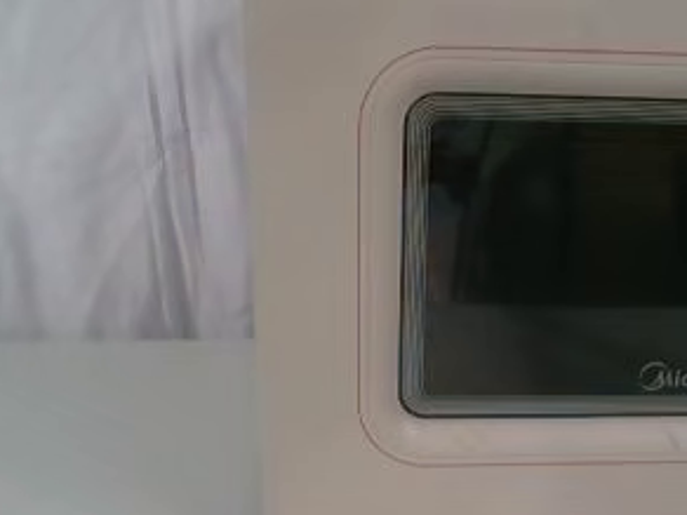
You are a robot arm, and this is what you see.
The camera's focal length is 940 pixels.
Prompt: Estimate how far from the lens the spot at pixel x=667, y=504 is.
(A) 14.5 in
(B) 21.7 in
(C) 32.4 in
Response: A

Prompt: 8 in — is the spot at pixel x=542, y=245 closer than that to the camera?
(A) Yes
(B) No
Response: B

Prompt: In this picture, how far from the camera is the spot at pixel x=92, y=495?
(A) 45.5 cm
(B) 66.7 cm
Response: A

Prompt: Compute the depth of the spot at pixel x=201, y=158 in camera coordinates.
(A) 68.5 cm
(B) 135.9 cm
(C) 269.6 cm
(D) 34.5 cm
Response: A

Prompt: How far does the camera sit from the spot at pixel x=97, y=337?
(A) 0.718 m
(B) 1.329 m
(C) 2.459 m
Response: A

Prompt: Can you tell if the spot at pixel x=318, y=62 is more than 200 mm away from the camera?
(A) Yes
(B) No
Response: A

